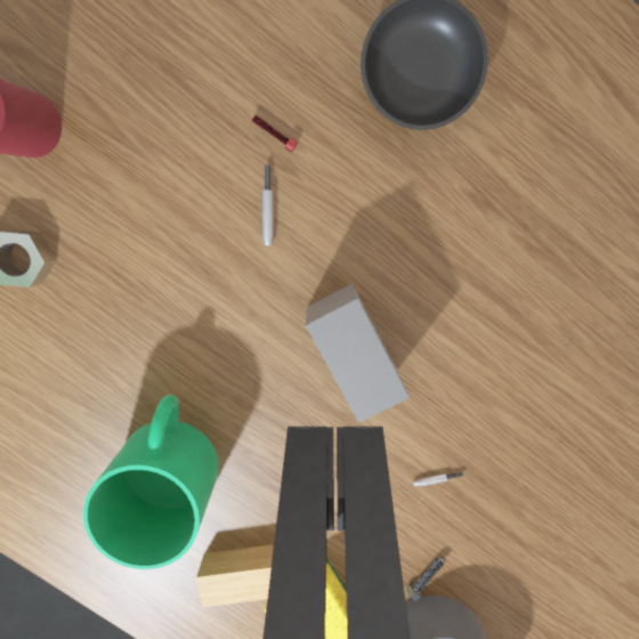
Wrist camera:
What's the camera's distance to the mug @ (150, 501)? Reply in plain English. It's 46.5 cm away.
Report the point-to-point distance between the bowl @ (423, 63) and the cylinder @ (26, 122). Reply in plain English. 26.8 cm
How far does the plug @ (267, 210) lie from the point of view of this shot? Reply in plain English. It's 40.9 cm away.
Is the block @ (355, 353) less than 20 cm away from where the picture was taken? no
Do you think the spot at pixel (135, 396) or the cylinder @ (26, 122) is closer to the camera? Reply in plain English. The cylinder @ (26, 122) sits closer.
